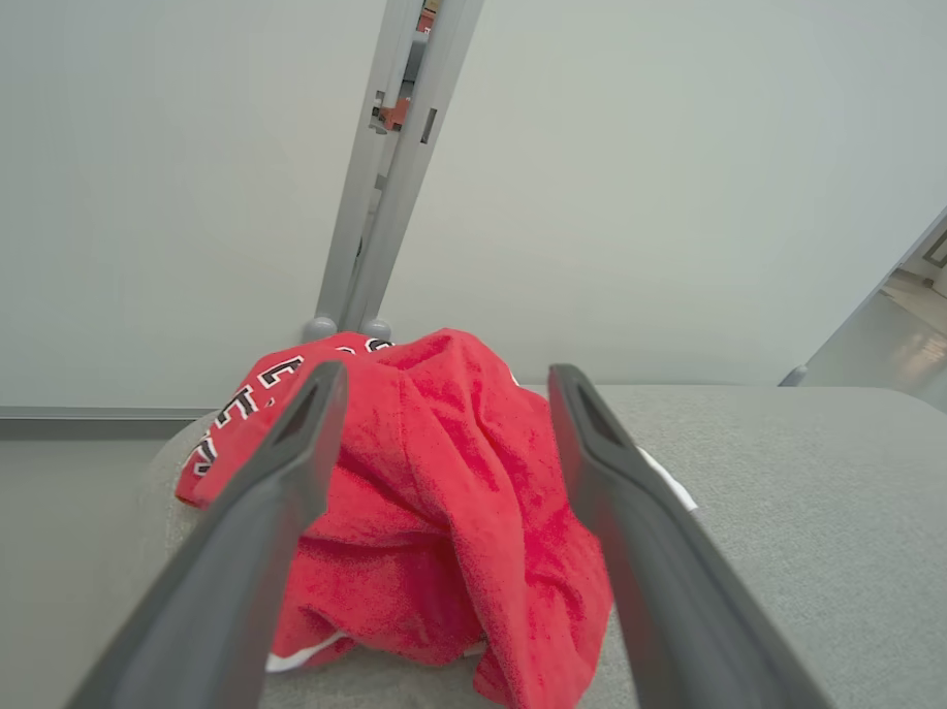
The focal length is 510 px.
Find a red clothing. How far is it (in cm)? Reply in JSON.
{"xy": [439, 502], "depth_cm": 16.1}
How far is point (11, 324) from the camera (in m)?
0.50
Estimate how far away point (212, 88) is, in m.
0.43
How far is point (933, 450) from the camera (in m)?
0.57
